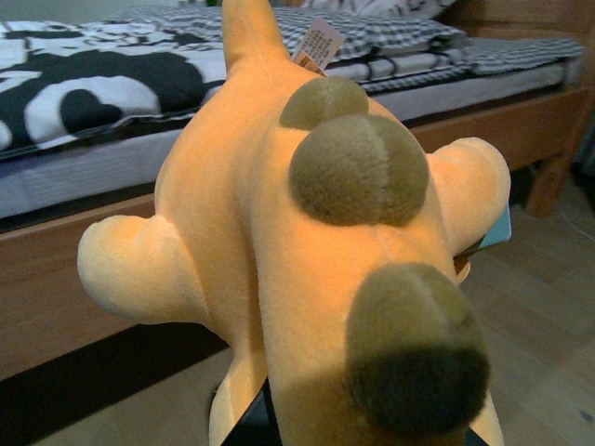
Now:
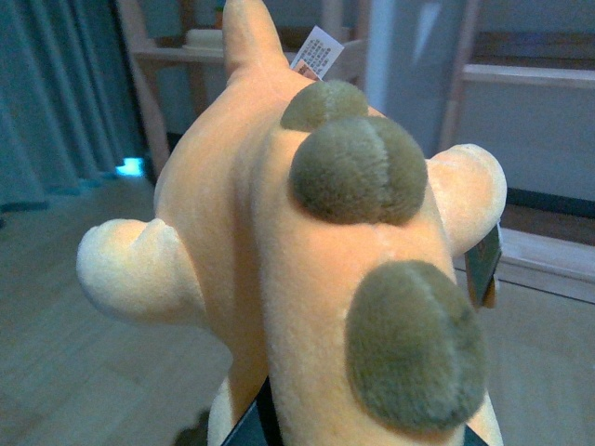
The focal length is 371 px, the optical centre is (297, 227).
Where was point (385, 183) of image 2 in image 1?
[385, 184]
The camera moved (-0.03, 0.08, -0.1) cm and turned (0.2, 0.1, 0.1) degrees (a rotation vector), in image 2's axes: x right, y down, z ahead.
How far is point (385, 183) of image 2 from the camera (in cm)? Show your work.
In image 1: (385, 184)
Lens distortion: small
Without the rotation = (385, 184) rotated by (-0.2, -0.1, -0.1) degrees = (384, 185)
Shift in y = 185 − 183 = 2 px, too small to triangulate
Estimated depth ≈ 6.1 cm
